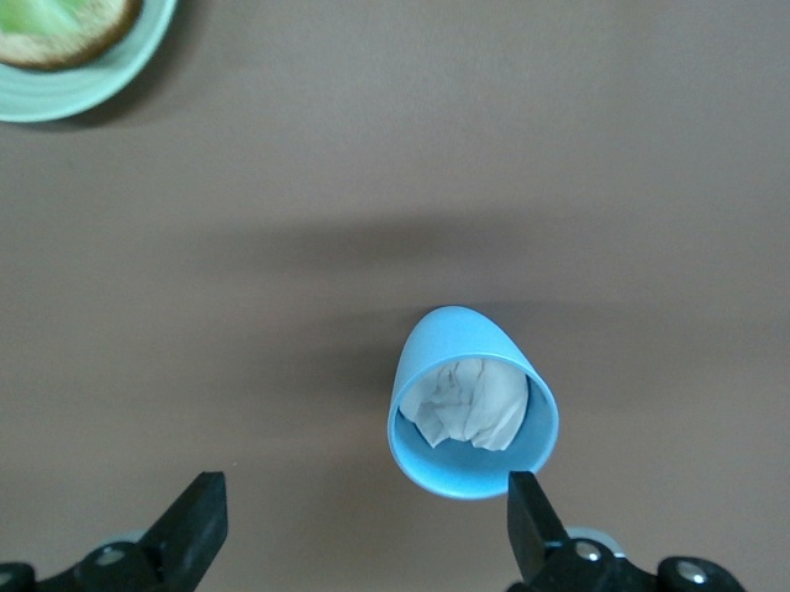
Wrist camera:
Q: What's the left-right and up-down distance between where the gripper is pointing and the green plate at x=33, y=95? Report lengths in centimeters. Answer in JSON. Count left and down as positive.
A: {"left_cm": 18.9, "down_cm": -16.6}
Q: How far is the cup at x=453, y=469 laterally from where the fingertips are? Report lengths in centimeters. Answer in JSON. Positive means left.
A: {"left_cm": -3.9}
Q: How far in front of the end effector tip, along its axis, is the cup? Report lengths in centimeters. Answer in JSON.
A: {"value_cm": 8.5}
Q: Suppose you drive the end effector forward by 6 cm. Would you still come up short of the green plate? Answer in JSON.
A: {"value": true}
